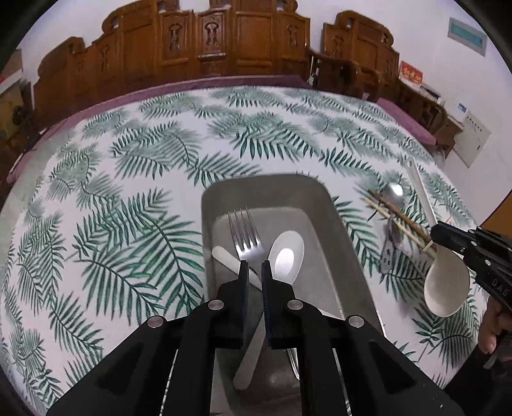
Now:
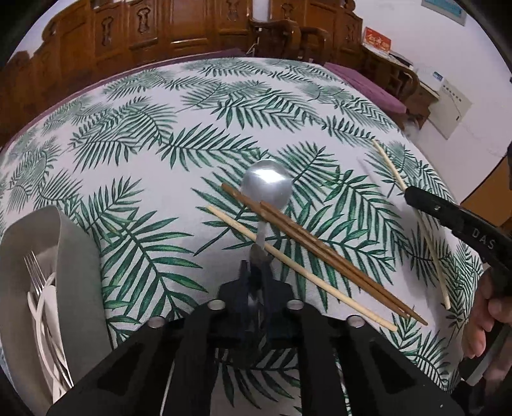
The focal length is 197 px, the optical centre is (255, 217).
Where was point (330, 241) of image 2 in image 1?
[414, 221]
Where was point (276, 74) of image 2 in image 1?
[355, 113]
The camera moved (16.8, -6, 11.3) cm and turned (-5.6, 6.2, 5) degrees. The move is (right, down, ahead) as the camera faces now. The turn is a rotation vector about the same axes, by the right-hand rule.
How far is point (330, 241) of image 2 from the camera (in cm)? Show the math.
Same point in image 1: (414, 221)
Lens distortion: too large to triangulate
Estimated depth ≈ 15.6 cm
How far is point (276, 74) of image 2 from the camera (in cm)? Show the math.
Same point in image 1: (355, 113)
Lens distortion: too large to triangulate
Estimated depth ≈ 34.4 cm
